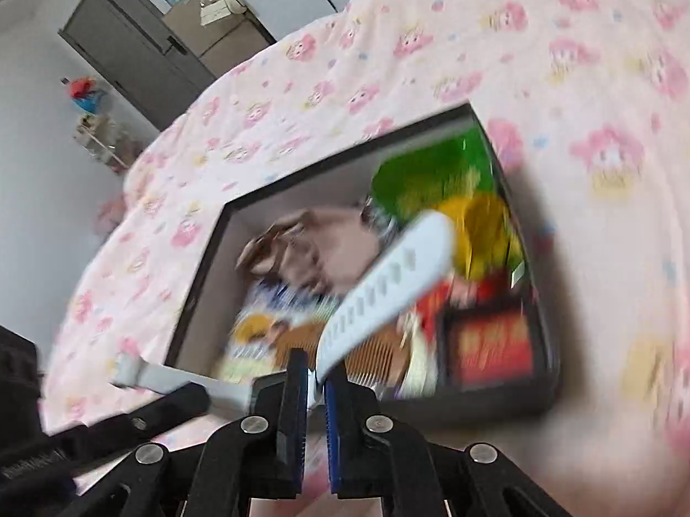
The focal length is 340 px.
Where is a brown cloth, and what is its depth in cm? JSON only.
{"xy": [322, 251], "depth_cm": 30.1}
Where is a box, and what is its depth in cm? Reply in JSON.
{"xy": [338, 179], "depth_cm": 32.6}
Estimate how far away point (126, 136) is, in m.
2.191
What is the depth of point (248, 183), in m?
0.549
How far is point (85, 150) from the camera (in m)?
2.004
